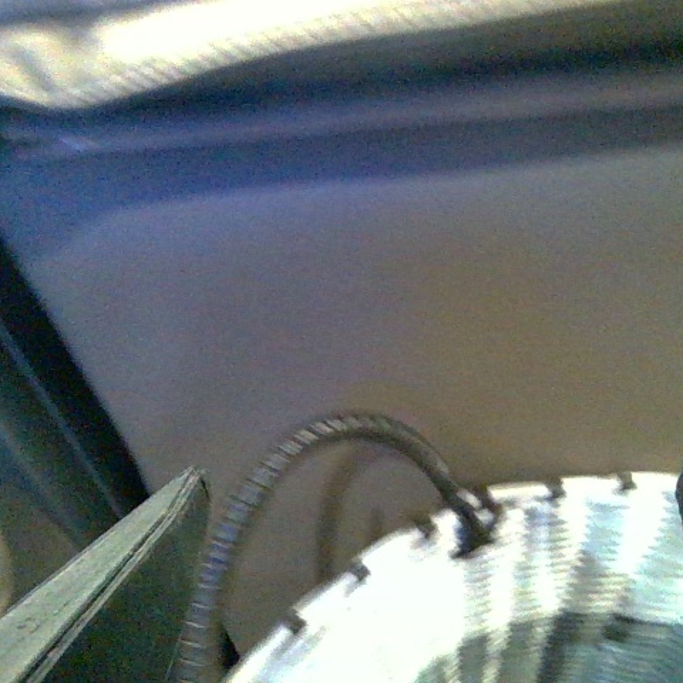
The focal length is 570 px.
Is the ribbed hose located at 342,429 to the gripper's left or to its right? left
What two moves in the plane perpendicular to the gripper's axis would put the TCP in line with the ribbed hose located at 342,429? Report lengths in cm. 2.5 to the left; 7.4 down
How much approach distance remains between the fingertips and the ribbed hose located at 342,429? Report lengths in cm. 10.7
